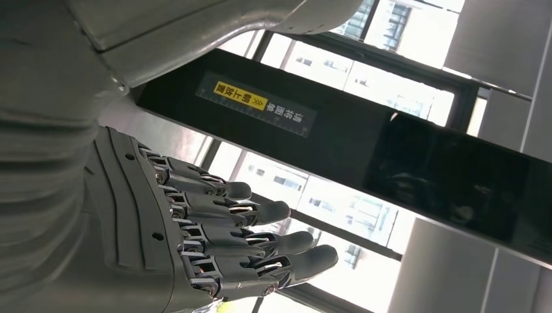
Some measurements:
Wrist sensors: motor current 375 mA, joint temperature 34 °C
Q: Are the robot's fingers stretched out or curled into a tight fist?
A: The fingers are stretched out rather than curled into a fist.
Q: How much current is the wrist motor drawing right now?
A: The wrist motor is drawing 375 mA.
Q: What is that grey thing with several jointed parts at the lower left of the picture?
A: A robot hand
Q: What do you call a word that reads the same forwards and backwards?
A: A word that reads the same both ways is called a palindrome.
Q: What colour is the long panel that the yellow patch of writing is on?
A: Black
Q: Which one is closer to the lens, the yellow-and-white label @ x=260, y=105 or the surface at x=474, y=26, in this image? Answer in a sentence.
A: It looks like the yellow-and-white label @ x=260, y=105 is nearer.
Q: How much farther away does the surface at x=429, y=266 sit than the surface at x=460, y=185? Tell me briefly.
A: Roughly 1.53 metres.
